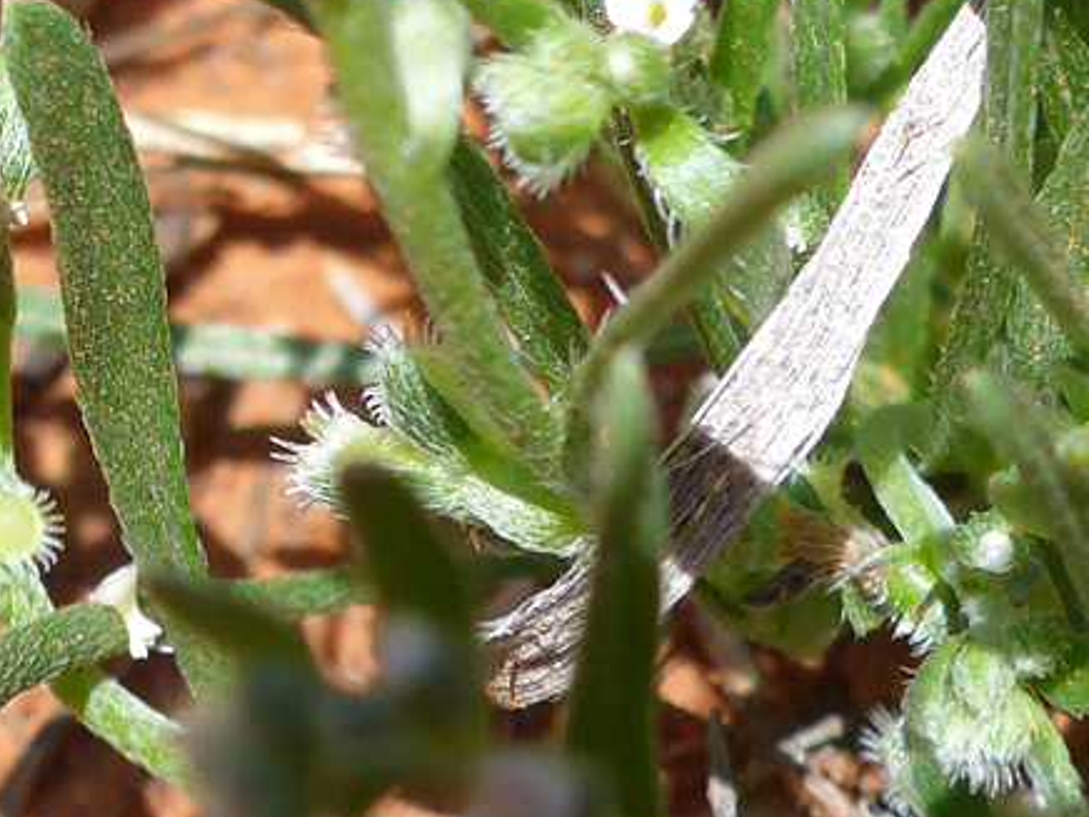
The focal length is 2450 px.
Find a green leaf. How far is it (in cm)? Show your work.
Pixel: (108, 291)
Edge pixels: (43, 1), (198, 685)
Size in pixels = √((198 − 43)² + (685 − 1)²) = 701 px
Physical size ≈ 1.7 cm
Depth = focal length × physical size / size in pixels = 2450 × 1.7 / 701 = 5.9 cm
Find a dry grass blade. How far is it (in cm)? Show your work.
Pixel: (780, 366)
Edge pixels: (525, 705), (985, 36)
Size in pixels = √((985 − 525)² + (705 − 36)²) = 812 px
Physical size ≈ 1.9 cm
Depth = focal length × physical size / size in pixels = 2450 × 1.9 / 812 = 5.7 cm
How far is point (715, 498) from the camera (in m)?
0.057
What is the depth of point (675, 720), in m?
0.076
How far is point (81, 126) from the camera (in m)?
0.058
